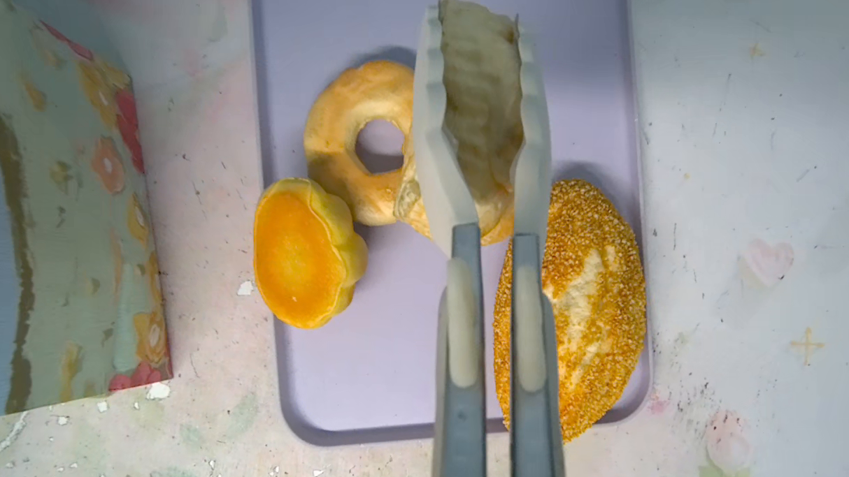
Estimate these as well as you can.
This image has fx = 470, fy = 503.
In this wrist-camera shot, is the flower-shaped bun to the right or the left of the seeded loaf?
[1] right
[2] left
Answer: 2
Looking at the gripper camera image, is the flower-shaped bun narrower than 100 mm?
[1] No
[2] Yes
Answer: 2
